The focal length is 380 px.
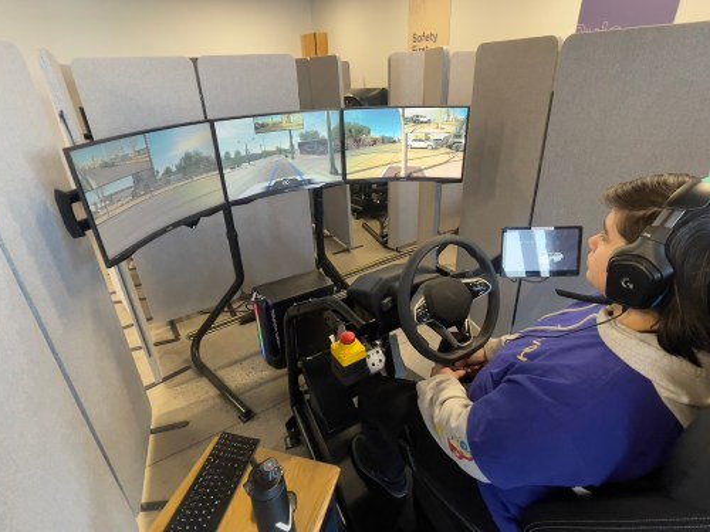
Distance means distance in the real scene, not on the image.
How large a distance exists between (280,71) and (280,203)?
0.82 m

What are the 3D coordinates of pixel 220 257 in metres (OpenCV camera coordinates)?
(-0.90, -0.06, 2.62)

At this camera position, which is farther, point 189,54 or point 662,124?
point 189,54

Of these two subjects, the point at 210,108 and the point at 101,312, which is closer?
the point at 101,312

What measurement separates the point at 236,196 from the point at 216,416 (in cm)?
109

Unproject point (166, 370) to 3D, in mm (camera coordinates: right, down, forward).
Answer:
(-1061, 595, 2204)

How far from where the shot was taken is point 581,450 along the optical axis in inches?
24.8

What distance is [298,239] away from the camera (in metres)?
2.83

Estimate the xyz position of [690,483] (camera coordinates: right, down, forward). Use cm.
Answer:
(45, 29, 50)

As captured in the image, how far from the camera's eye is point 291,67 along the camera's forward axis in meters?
2.30

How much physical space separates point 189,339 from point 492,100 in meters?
2.23

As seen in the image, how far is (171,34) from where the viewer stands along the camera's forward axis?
19.0 feet

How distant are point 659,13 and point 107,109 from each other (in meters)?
3.60

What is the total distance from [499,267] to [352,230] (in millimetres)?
2286

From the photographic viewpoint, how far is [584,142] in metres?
1.47

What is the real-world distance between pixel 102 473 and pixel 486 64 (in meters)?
2.23

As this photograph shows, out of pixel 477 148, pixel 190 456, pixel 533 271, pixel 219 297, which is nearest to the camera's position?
pixel 533 271

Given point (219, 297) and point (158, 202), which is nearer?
point (158, 202)

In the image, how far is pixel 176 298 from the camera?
2547 mm

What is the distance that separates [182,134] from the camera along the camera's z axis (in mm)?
1653

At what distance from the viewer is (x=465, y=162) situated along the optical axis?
6.83ft

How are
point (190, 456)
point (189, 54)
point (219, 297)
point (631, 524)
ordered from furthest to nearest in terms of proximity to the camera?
point (189, 54)
point (219, 297)
point (190, 456)
point (631, 524)

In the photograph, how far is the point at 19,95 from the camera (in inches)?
45.6
